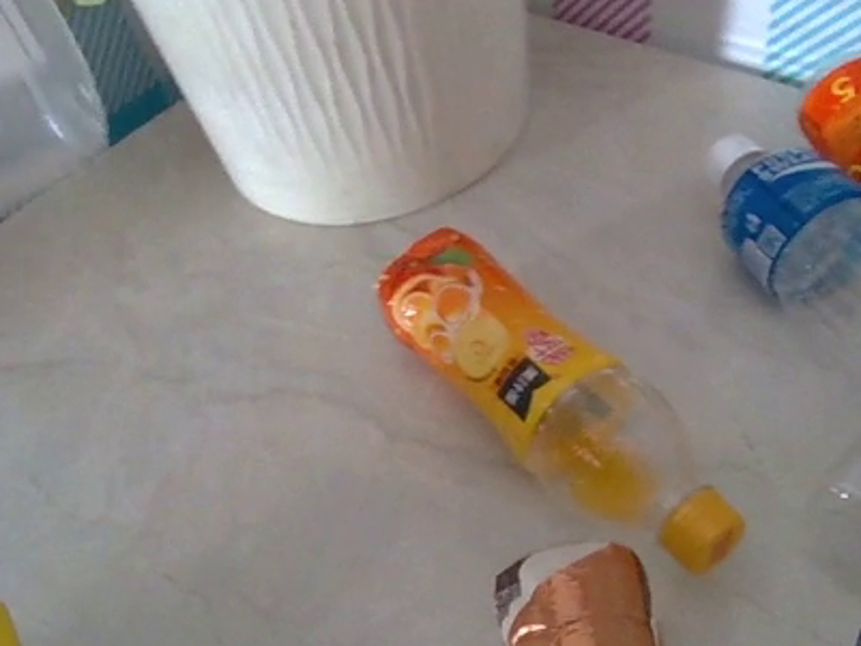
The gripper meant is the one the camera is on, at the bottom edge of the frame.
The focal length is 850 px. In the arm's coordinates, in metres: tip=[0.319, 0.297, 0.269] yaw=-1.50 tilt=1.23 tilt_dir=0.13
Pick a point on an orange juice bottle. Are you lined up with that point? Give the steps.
Orange juice bottle: at (595, 432)
Where the gripper would land, going straight down: below the image
Gap right in the image ~ 0.035 m
Gap up in the image ~ 0.170 m
Image right, in the arm's axes = (cos(yaw), sin(yaw)) = (cos(-1.50), sin(-1.50)) = (0.071, -0.997)
Image up, in the arm's axes = (-sin(yaw), cos(yaw)) = (0.997, 0.071)
Move = gap right * image right + gap up * image up = 0.035 * (0.071, -0.997) + 0.170 * (0.997, 0.071) = (0.172, -0.023) m
New position = tip + move = (0.319, 0.297) + (0.172, -0.023) = (0.491, 0.274) m
Length of the move = sqrt(0.172**2 + (-0.023)**2) = 0.174 m
Lined up (within 0.02 m)? 0.174 >= 0.02, so no
